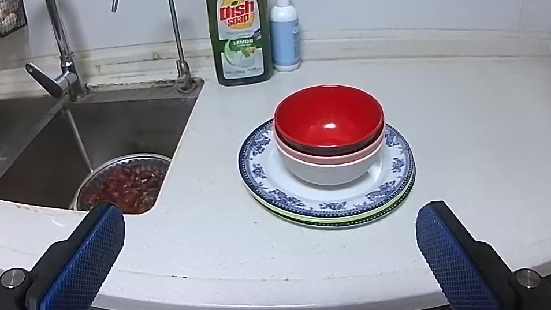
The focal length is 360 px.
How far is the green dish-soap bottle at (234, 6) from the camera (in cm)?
65.9
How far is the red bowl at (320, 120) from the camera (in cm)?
40.6
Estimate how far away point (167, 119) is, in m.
0.721
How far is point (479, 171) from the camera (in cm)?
41.4
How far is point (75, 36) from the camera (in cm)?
76.8
